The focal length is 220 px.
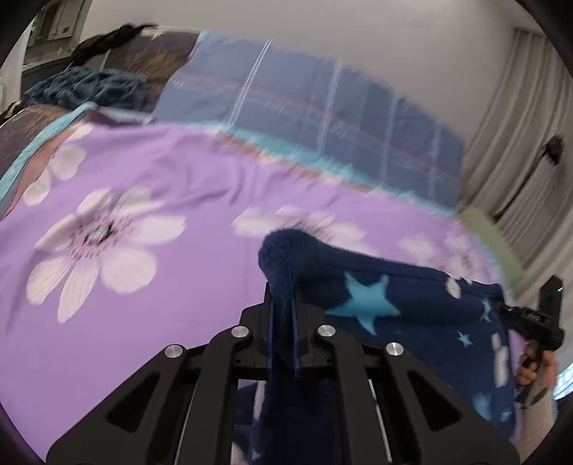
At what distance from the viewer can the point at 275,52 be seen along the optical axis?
2.204ft

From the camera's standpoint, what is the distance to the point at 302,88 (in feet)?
2.307

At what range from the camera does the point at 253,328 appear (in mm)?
82

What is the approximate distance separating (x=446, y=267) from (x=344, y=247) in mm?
280

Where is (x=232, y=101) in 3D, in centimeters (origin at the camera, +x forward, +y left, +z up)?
(63.3, 17.5, 44.7)

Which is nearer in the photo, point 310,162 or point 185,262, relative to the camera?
point 185,262

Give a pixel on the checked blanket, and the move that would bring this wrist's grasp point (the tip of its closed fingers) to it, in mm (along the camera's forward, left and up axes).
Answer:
(322, 107), offset (598, -142, 509)

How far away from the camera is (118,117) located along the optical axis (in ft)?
1.118

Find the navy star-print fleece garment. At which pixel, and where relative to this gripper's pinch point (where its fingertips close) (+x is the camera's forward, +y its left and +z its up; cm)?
[394,297], offset (1.3, -8.0, -1.2)

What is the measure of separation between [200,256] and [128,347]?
0.130 meters

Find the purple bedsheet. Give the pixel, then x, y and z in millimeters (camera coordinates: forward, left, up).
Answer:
(150, 286), at (185, 132, -52)

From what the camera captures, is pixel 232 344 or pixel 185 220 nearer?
pixel 232 344

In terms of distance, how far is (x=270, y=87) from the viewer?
67.2 cm

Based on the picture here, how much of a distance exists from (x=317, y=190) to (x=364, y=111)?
500 millimetres

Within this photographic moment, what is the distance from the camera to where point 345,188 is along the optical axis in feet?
2.102

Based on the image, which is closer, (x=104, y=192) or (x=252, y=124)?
(x=104, y=192)

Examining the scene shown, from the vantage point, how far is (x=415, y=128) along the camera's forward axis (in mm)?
849

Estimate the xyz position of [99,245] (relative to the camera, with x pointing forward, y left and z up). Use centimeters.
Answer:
(20.3, 23.1, -1.4)

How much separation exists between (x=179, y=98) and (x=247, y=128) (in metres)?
0.263

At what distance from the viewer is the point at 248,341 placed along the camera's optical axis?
0.242 feet
